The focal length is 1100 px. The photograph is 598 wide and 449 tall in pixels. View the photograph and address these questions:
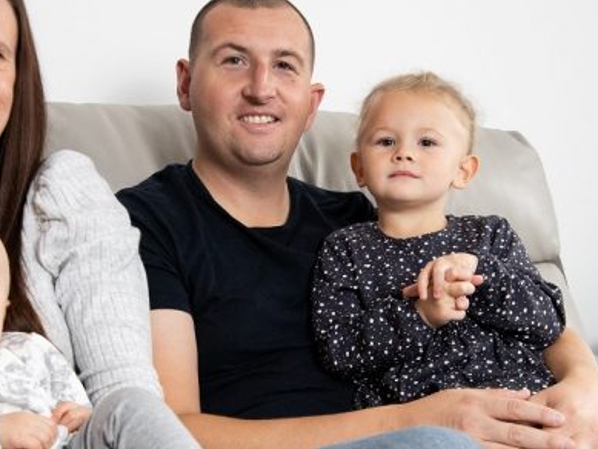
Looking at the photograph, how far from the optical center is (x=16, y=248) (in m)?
1.43

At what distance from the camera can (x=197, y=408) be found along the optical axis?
1.50 meters

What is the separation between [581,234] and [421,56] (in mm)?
696

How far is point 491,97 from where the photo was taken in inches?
110

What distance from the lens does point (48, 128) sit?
1.68m

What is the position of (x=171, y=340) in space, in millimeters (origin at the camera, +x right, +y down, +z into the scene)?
(-175, 160, 1507)

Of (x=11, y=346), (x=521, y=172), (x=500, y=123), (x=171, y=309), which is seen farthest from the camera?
(x=500, y=123)

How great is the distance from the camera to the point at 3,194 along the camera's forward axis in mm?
1477

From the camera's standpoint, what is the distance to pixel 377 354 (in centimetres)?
154

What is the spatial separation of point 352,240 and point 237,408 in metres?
0.31

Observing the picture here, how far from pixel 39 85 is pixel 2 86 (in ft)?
0.30

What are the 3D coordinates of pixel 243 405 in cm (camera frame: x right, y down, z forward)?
(-8, 26, 156)

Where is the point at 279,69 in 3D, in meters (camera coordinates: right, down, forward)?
(-0.03, -0.24, 1.73)

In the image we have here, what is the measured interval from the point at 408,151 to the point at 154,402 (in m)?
0.63

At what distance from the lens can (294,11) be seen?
5.86ft

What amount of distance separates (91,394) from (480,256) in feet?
2.02

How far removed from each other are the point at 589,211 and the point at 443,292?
1612 mm

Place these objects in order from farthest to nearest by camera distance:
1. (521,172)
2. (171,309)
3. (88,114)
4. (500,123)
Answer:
(500,123) > (521,172) > (88,114) > (171,309)

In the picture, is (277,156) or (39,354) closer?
(39,354)

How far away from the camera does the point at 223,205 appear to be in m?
1.72

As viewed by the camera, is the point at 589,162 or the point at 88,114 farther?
the point at 589,162

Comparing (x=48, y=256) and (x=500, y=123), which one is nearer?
(x=48, y=256)

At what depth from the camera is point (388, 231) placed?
5.59 feet
